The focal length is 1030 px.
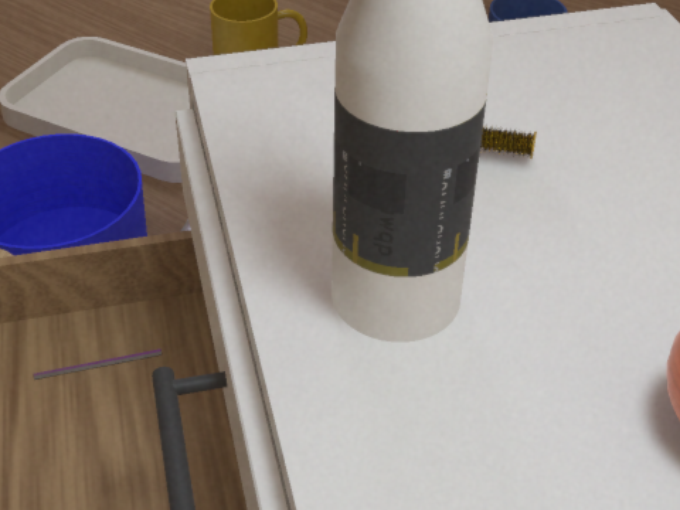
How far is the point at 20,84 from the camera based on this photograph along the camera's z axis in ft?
3.962

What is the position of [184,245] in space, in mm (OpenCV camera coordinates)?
(-104, -6, 687)

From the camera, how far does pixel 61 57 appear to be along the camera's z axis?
1.261 m

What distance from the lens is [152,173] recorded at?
3.650 feet

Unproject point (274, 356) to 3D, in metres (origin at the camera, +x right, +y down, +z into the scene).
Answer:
(-0.029, 0.044, 0.455)

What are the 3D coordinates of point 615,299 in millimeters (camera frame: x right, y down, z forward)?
(127, 20, 485)

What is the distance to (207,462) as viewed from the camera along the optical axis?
2.019 ft

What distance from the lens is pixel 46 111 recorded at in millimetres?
1200

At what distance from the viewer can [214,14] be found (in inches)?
46.67

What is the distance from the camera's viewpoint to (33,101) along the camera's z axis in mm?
1214

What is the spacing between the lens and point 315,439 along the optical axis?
1.387 feet

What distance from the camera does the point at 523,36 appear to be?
2.159 ft
